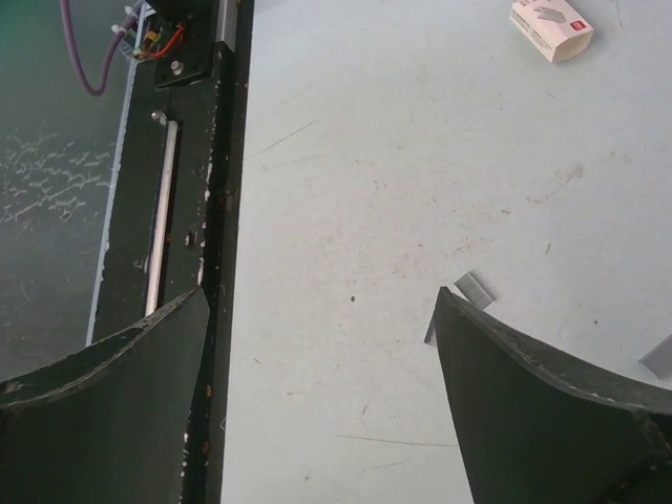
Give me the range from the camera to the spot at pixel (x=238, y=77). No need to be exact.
Approximately 47 centimeters
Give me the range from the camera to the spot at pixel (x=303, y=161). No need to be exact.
Approximately 39 centimeters
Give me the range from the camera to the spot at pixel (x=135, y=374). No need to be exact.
Approximately 9 centimeters
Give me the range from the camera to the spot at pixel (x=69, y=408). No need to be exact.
Approximately 7 centimeters
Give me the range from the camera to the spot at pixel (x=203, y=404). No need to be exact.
Approximately 37 centimeters
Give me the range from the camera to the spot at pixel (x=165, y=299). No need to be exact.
Approximately 40 centimeters
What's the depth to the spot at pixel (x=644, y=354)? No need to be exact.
Approximately 27 centimeters
